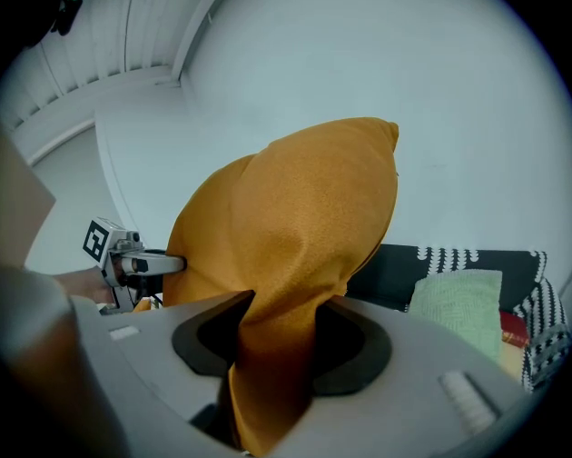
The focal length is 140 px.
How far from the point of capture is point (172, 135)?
39.96 inches

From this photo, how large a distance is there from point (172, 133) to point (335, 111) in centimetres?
158.1

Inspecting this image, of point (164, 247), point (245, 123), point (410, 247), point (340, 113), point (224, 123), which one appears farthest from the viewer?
point (164, 247)

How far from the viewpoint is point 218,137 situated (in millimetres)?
1062

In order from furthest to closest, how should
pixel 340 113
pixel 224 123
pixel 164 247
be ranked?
1. pixel 164 247
2. pixel 224 123
3. pixel 340 113

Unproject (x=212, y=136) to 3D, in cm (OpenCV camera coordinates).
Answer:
(-72.1, -91.3, 110.7)

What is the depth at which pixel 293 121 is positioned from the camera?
2.068 ft

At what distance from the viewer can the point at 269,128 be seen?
738mm

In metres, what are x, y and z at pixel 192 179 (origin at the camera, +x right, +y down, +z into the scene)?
(-0.982, -0.517, 1.220)

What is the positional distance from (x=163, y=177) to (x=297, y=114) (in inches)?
52.49

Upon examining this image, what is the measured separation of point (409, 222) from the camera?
1.729 feet

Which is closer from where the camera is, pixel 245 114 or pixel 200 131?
pixel 245 114

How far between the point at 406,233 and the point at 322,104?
2.451 feet

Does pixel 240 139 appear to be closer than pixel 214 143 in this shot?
Yes

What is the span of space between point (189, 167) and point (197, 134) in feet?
1.498

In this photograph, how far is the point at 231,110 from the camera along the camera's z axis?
82.0cm

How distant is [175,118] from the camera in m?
0.990

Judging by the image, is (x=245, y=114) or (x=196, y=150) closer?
(x=245, y=114)

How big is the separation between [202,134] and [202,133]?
0.025 m

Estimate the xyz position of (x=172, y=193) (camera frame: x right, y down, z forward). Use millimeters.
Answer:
(-1117, -353, 1104)

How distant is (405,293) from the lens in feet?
1.877

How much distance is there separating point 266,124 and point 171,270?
91.6 centimetres

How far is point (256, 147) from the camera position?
2.885ft
